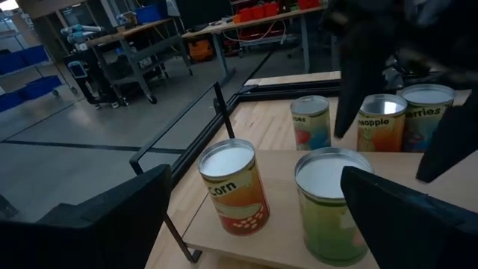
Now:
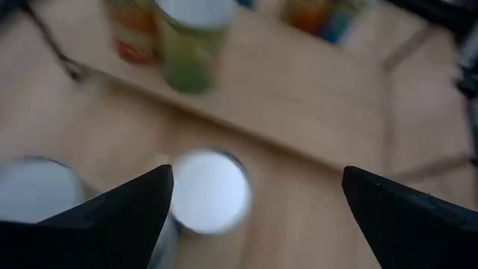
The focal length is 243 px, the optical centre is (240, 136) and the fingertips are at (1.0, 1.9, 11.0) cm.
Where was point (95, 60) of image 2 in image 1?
[208, 241]
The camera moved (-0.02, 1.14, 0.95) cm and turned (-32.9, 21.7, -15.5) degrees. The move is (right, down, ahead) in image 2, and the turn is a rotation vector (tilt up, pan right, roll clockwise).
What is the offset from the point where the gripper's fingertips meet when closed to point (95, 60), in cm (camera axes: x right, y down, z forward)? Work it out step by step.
In image 1: (208, 241)
Lens distortion: small, but the shift is too small to rely on once the turn is undone
Estimated depth ≈ 26.5 cm
Right of the camera ≈ -16.1 cm
Down from the camera ≈ -8.4 cm
From the fingertips = (right, down, depth) − fingertips = (-16.1, -8.4, 26.5) − (1.0, 1.9, 11.0) = (-17.1, -10.3, 15.5) cm
Is that point where the fingertips would close? no
